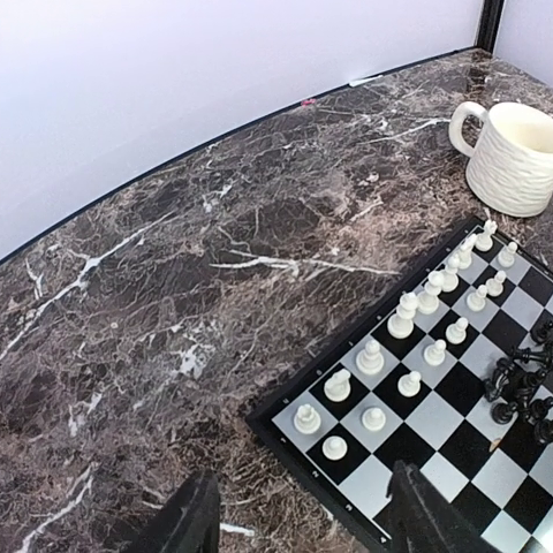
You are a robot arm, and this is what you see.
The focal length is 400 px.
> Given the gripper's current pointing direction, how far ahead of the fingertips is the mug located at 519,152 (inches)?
To be level with the mug located at 519,152, the gripper must still advance 10.7 in.
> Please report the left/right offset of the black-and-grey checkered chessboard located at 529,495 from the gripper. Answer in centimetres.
Taken left-right from the claw, the black-and-grey checkered chessboard located at 529,495 is located 15.8 cm to the right.
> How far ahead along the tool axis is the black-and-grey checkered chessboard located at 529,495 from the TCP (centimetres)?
To be level with the black-and-grey checkered chessboard located at 529,495, the gripper must still advance 7.0 cm.
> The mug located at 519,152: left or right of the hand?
The lateral correction needed for the mug located at 519,152 is to the right.
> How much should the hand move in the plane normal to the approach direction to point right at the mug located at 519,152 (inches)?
Aligning the claw with the mug located at 519,152 in the gripper frame takes 8.0 in to the right and 2.6 in up.
